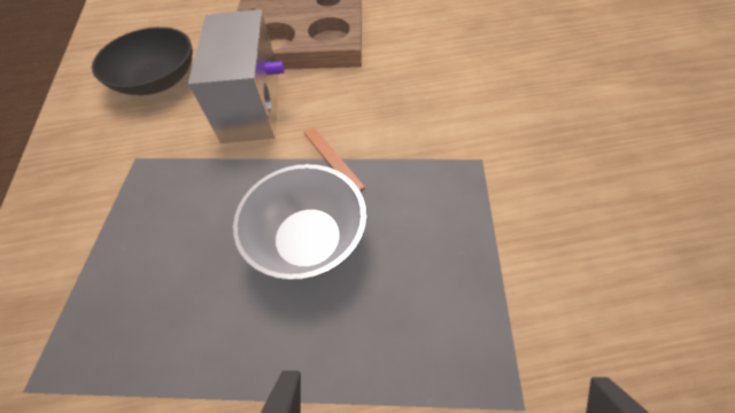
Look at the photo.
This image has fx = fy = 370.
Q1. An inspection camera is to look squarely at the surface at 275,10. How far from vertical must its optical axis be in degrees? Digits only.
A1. 0

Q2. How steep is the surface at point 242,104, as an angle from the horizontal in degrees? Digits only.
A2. 90

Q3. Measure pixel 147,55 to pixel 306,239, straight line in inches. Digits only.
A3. 12.8

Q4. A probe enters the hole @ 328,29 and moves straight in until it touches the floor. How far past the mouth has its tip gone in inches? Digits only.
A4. 0.7

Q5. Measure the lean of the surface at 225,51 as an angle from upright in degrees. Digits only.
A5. 90

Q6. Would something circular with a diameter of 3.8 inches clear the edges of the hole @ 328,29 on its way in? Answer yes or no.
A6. no

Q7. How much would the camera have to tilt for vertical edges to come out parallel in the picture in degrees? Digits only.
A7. 57

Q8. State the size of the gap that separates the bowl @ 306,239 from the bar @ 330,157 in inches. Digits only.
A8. 0.8

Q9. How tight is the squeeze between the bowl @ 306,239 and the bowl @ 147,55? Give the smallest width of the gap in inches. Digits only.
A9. 7.4

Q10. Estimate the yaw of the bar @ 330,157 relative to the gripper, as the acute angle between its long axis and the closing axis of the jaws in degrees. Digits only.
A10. 55

